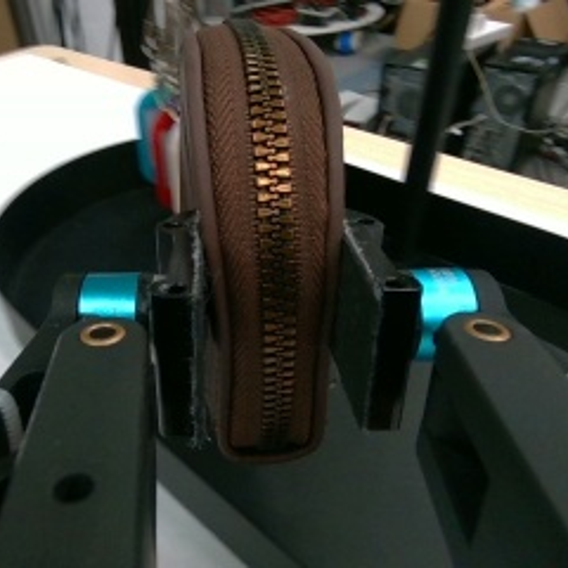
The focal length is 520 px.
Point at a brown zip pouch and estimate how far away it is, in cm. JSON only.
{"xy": [261, 100], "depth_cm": 9.3}
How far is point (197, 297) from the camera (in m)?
0.09
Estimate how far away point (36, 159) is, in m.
0.33
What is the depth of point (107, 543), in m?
0.04
